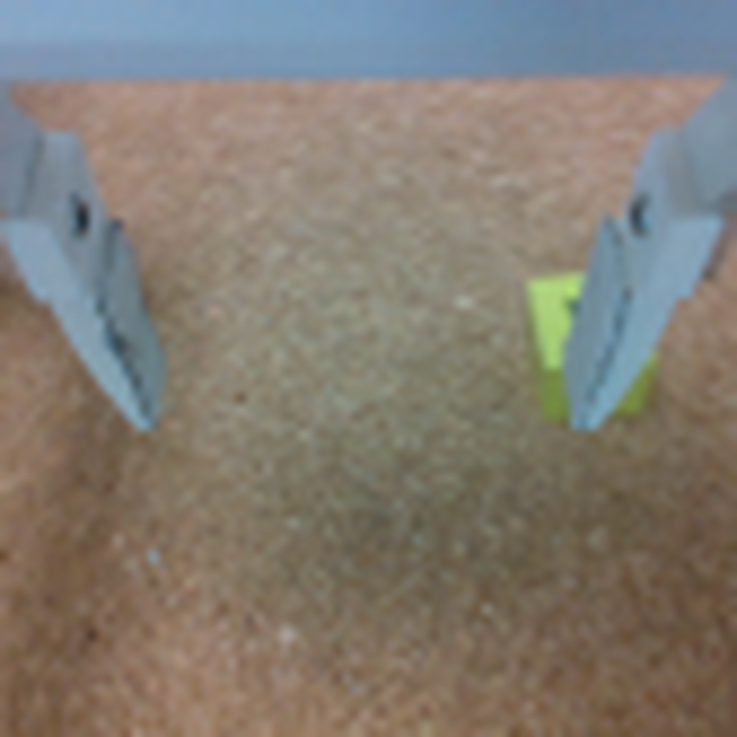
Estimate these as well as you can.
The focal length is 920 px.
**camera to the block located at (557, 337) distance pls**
11.2 inches

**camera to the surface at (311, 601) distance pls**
11.3 inches

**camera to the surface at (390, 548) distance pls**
11.5 inches

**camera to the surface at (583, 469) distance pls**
11.9 inches

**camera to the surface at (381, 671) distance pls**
10.8 inches

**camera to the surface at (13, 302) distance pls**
13.7 inches

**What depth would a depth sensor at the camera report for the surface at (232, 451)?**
12.3 inches

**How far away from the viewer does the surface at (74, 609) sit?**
11.4 inches

